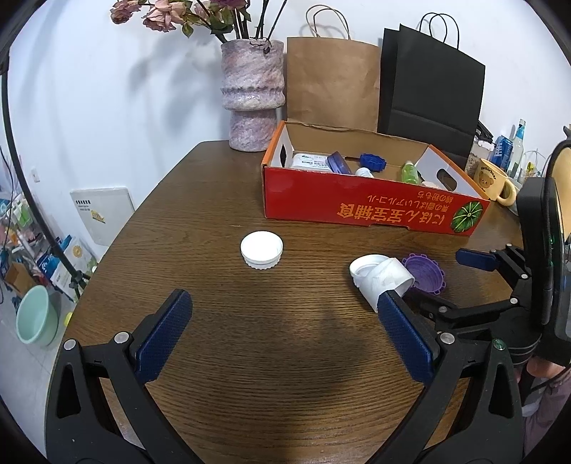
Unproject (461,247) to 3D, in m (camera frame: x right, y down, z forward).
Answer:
(0.254, 0.030, 0.237)

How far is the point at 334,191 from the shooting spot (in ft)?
0.756

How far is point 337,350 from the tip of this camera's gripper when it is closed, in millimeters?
76

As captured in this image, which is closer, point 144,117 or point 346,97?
point 346,97

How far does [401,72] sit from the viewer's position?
12.07 inches

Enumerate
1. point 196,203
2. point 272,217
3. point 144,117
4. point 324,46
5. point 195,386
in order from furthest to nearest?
point 144,117 > point 324,46 > point 196,203 > point 272,217 > point 195,386

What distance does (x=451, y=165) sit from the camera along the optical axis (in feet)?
1.003

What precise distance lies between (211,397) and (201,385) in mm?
12

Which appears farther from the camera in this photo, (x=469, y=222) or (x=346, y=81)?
(x=346, y=81)

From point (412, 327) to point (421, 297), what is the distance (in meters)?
0.103

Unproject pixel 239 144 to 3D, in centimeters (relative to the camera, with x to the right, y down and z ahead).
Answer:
(-9.2, -17.1, 42.9)

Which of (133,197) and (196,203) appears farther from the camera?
(133,197)

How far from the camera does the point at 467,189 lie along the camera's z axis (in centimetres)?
26.0

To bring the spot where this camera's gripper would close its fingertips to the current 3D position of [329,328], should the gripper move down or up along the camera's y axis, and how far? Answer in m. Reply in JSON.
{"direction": "down", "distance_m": 0.048}

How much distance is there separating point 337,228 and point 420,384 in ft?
0.638

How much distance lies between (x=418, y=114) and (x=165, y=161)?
0.669 meters

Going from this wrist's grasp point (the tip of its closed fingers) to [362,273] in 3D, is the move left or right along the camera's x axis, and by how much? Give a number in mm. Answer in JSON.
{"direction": "right", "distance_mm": 68}

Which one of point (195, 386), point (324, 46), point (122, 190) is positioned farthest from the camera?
point (122, 190)

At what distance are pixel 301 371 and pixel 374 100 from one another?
0.485m

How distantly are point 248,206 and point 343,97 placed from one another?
311mm

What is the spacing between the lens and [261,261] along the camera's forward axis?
19.8 cm

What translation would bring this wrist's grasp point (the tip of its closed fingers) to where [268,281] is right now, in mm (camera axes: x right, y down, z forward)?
(-14, 16, 68)

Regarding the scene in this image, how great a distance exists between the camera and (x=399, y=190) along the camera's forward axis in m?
0.220

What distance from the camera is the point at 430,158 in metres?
0.367

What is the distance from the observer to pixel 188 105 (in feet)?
1.524

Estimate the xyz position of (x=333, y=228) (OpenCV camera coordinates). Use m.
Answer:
(0.059, 0.002, 0.259)

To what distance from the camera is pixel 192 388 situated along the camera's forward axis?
0.383 feet
